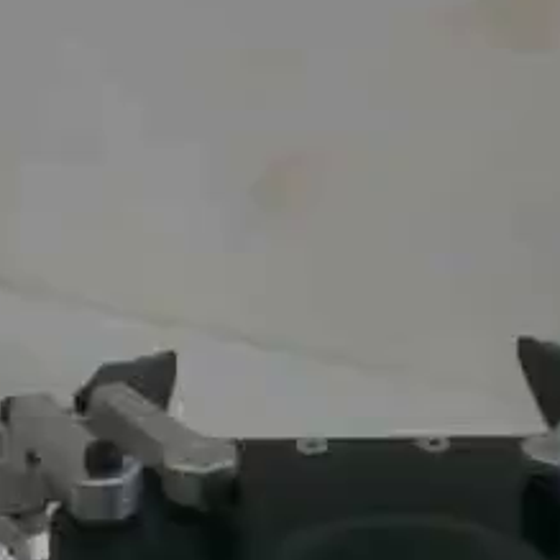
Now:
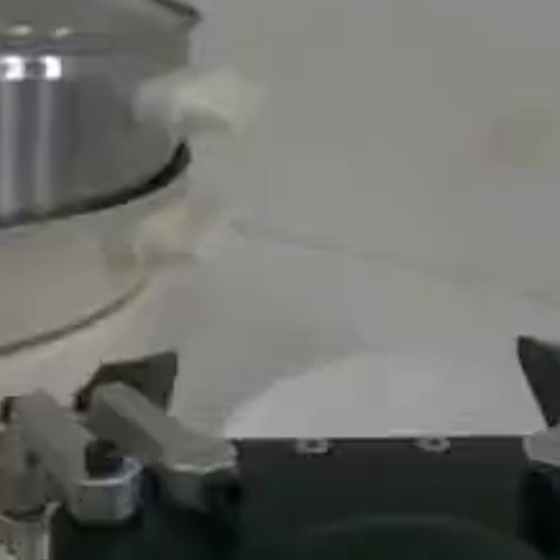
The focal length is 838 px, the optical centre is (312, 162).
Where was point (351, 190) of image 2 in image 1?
[119, 240]
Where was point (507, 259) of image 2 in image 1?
[274, 309]
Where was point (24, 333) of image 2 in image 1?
out of view
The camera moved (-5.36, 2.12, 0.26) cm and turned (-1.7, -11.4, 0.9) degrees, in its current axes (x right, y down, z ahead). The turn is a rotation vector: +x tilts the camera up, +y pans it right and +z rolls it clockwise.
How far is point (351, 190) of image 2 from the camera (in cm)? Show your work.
In image 1: (119, 240)
Lens distortion: small
With the camera's turn undone = (119, 240) rotated by (1.7, 11.4, -0.9) degrees = (290, 215)
Parallax in x = 290 - 351 = -61 px
Pixels from centre = 290 - 312 = -22 px
Depth = (focal length * move right - pixels from centre * move ahead) / parallax = (838 * (-5.36) - (-22) * 0.26) / (-61) = (-4491.68 - (-5.72)) / (-61) = -4485.96 / (-61) = 73.5 cm
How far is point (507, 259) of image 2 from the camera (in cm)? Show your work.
In image 1: (274, 309)
Lens distortion: small
With the camera's turn undone = (274, 309) rotated by (1.7, 11.4, -0.9) degrees = (444, 284)
Parallax in x = 444 - 507 = -63 px
Pixels from centre = 444 - 312 = 132 px
Depth = (focal length * move right - pixels from centre * move ahead) / parallax = (838 * (-5.36) - 132 * 0.26) / (-63) = (-4491.68 - 34.32) / (-63) = -4526 / (-63) = 71.8 cm
